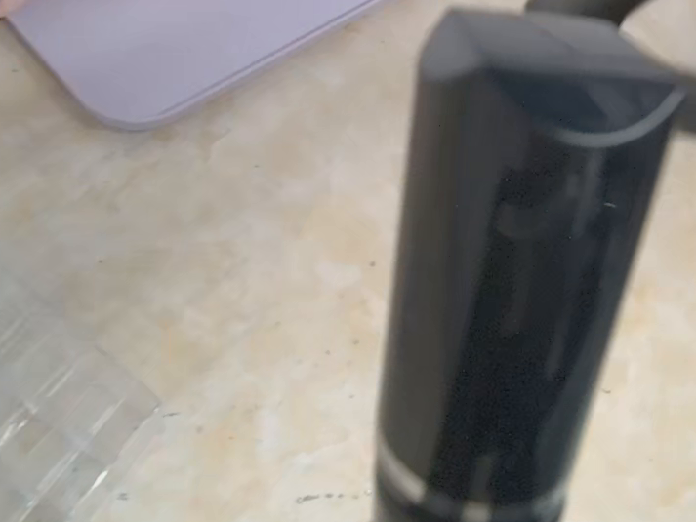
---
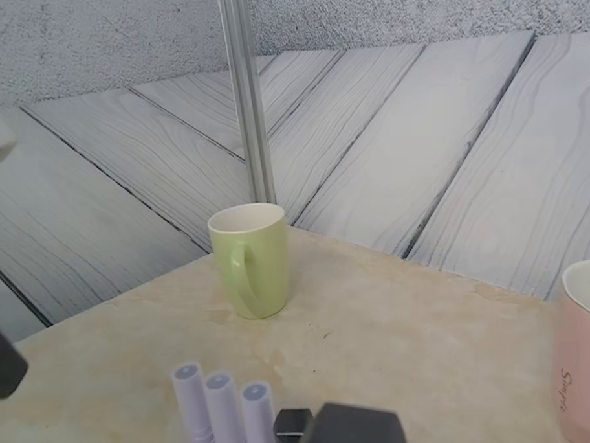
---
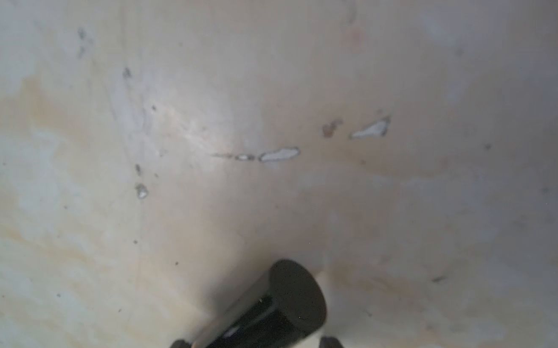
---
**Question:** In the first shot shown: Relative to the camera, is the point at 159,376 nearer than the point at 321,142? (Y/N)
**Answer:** Y

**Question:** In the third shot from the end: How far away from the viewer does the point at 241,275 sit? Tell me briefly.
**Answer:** Depth: 35.2 centimeters.

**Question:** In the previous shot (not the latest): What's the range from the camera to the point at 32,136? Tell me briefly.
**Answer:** I'd estimate 53.0 centimeters.

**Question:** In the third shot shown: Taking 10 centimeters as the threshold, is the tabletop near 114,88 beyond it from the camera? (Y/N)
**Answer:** N

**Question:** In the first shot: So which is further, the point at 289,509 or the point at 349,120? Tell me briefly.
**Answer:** I think the point at 349,120.

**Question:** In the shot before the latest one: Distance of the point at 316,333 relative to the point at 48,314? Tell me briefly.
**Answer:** Around 35.2 centimeters.

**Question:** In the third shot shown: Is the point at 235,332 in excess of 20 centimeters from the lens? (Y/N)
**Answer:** N

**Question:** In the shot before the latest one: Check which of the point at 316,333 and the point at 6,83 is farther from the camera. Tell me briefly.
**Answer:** The point at 6,83 is further away.

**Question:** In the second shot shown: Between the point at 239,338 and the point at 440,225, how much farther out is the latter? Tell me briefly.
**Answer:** The gap is 8.4 centimeters.

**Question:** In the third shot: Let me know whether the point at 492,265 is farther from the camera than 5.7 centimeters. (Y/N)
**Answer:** Y

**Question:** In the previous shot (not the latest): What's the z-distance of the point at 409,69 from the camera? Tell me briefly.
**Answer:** Maybe 50.5 centimeters.

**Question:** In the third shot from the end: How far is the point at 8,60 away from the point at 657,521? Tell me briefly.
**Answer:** Best guess: 41.7 centimeters.

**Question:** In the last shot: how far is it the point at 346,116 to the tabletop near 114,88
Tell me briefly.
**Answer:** Best guess: 5.6 centimeters.

